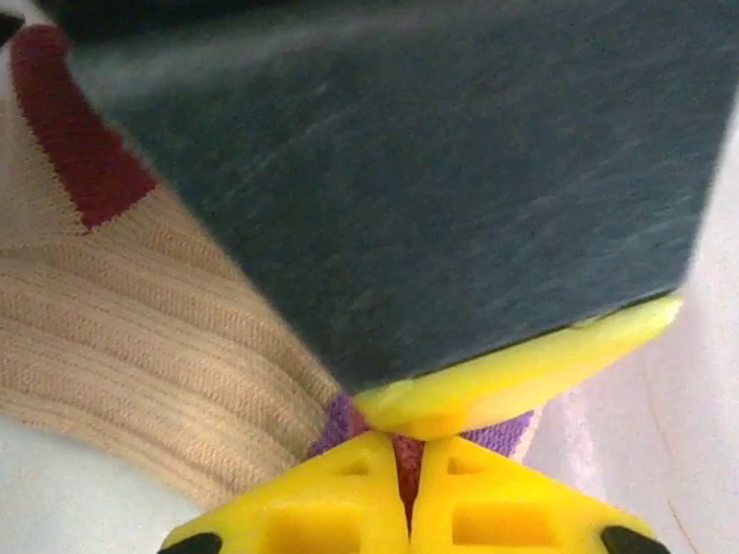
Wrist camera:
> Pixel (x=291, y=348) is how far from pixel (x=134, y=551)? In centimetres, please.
I'd say 4.7 cm.
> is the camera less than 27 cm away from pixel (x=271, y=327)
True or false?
true
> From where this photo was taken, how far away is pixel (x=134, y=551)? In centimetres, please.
Its depth is about 11.5 cm.
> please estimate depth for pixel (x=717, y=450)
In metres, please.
Estimated at 0.134 m.
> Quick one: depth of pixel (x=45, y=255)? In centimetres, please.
13.1 cm from the camera.
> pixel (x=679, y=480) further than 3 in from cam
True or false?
true
